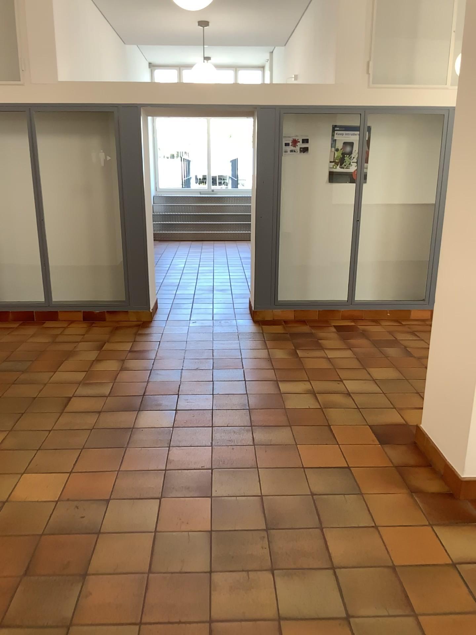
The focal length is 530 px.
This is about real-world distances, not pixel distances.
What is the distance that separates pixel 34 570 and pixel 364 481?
1619 mm

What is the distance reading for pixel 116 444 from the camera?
10.2 ft

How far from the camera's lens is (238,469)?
2.87 metres

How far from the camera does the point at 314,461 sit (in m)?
2.95

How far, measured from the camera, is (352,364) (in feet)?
14.4

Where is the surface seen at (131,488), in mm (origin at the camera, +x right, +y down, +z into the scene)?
(-538, 907, 2684)

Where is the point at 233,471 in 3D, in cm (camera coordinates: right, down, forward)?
(-2, 87, 285)

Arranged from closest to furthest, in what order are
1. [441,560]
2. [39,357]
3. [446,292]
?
1. [441,560]
2. [446,292]
3. [39,357]

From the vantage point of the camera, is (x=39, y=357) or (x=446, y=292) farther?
(x=39, y=357)

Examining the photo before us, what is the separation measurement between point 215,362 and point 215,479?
174 cm

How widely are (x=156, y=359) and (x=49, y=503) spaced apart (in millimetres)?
2019

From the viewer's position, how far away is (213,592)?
80.3 inches

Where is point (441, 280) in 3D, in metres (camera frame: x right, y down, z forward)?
(1.09, -0.16, 2.81)

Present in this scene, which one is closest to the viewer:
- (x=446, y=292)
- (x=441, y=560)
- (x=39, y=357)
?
(x=441, y=560)

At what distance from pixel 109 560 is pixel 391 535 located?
1234 mm

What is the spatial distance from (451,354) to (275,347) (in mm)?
2225

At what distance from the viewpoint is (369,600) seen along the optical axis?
2010 millimetres

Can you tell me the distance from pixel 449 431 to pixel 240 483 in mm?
1127

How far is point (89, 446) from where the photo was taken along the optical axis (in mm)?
3086

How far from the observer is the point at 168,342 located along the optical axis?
4938 mm

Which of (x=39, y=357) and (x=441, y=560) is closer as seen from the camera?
(x=441, y=560)

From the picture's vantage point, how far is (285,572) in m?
2.14
